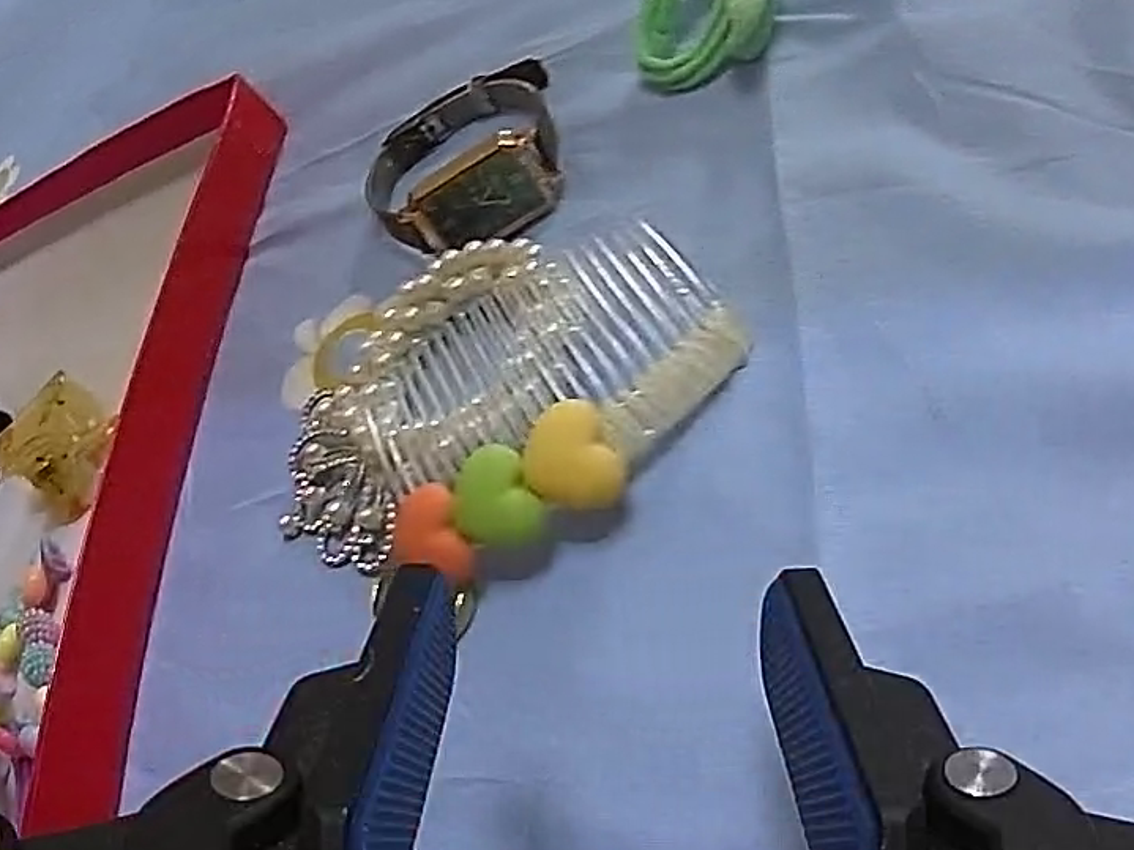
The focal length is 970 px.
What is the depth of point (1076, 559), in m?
0.140
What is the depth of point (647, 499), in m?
0.184
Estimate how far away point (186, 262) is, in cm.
26.8
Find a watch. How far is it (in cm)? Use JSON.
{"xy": [507, 180], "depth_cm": 23.6}
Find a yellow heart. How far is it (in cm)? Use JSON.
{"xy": [568, 458], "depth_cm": 17.7}
